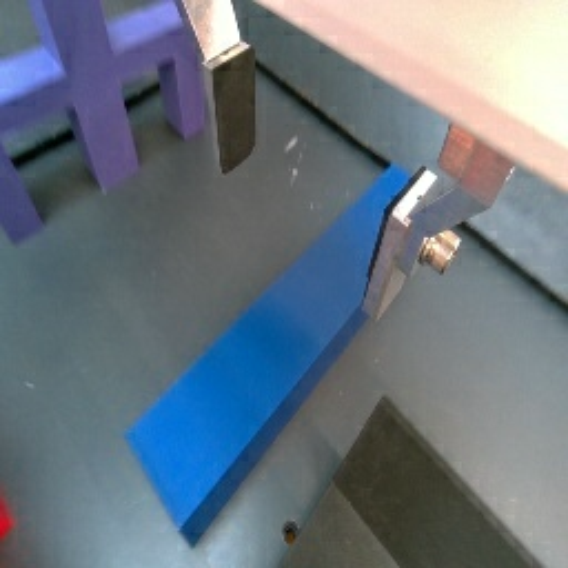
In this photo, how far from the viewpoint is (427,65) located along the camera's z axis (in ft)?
0.201

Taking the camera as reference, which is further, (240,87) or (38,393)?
(38,393)

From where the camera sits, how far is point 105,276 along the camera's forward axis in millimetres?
218

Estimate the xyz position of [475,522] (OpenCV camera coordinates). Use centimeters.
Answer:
(7.8, 7.0, 13.5)

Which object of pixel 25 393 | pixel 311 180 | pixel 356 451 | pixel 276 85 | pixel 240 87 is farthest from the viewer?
pixel 276 85

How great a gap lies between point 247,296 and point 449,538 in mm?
139

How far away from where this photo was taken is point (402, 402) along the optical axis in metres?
0.193

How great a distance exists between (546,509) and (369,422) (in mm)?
102

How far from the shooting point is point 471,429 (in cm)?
18.8

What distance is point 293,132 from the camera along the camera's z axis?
30.1 centimetres

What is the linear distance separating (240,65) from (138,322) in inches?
5.08

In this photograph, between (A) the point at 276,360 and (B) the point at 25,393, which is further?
(B) the point at 25,393

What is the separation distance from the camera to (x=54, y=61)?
0.664ft

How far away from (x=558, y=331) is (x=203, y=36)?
247 millimetres

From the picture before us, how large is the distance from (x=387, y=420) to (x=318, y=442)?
0.140 ft

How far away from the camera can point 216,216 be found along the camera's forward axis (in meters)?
0.248

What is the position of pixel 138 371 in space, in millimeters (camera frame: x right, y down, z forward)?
(-76, 35, 190)

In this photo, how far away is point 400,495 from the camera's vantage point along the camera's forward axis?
0.149 meters

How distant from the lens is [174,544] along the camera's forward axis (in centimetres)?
15.4

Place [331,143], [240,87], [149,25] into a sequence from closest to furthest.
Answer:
[240,87] → [149,25] → [331,143]

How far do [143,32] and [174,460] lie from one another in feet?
0.673

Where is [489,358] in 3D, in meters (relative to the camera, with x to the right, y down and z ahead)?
(0.129, 0.033, 0.209)

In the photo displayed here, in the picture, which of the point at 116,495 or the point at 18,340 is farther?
the point at 18,340
